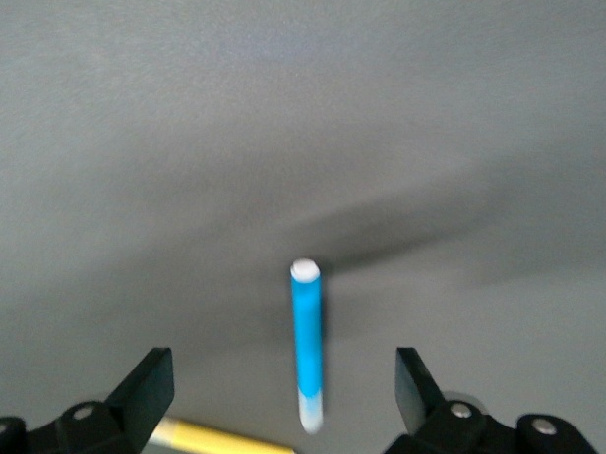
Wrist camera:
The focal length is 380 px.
- how far between the spot at pixel 490,222 and the spot at pixel 258,443
Answer in centimetres.
= 23.1
- Let me check the distance from the spot at pixel 178,324 to the spot at pixel 80,308. Answer in centimetres.
= 6.3
- How much distance separates the camera from the spot at pixel 293,272? Answer in centimetres.
= 20.3
